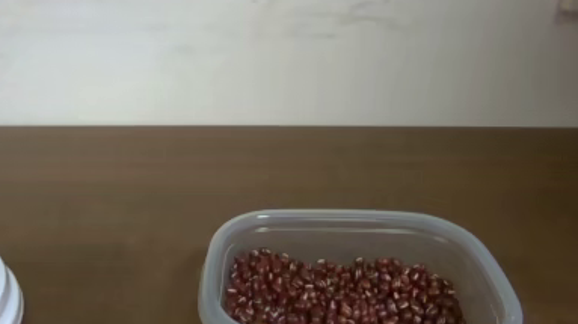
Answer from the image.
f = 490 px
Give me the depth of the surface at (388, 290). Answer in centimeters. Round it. About 31 centimeters.
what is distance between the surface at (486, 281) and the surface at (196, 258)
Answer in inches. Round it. I get 8 inches.
